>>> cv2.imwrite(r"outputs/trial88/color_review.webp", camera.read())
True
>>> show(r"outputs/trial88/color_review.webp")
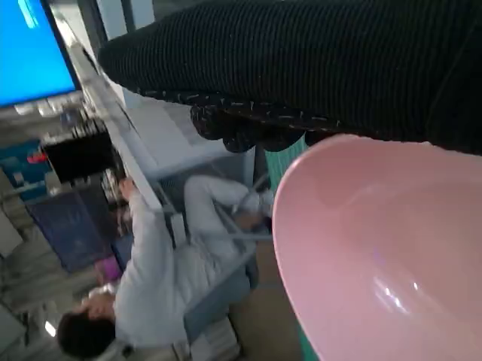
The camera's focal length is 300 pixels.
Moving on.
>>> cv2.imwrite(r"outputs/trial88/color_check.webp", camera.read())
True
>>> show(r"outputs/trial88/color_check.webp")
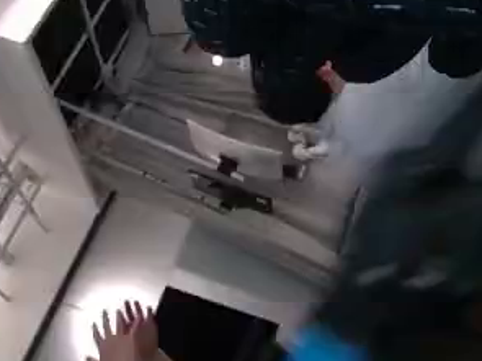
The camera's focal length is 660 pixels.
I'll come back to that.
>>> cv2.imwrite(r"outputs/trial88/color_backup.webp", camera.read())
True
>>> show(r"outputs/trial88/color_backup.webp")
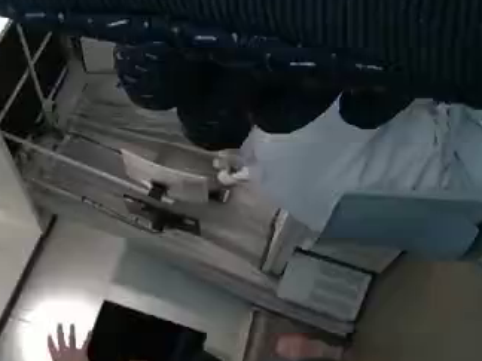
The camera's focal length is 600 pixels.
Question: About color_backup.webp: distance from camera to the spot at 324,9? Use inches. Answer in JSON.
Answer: {"value_in": 2.9}

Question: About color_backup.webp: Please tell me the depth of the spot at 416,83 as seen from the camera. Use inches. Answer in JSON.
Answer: {"value_in": 3.0}

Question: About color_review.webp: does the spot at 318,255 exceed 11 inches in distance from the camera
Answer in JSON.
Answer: {"value": false}

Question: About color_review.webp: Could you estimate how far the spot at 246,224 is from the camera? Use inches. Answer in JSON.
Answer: {"value_in": 53.0}

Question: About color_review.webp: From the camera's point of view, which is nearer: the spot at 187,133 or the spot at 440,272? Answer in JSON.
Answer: {"value": "spot at 440,272"}

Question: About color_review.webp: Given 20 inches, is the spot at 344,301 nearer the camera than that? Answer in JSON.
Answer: {"value": true}

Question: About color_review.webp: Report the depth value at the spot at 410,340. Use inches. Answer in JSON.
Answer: {"value_in": 6.8}

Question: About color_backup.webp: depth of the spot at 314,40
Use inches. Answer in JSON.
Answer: {"value_in": 3.0}

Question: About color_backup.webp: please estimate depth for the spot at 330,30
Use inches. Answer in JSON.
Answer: {"value_in": 2.9}

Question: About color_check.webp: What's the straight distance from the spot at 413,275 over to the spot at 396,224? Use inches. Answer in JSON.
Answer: {"value_in": 0.6}

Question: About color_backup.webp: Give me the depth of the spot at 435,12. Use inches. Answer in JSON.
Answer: {"value_in": 2.7}

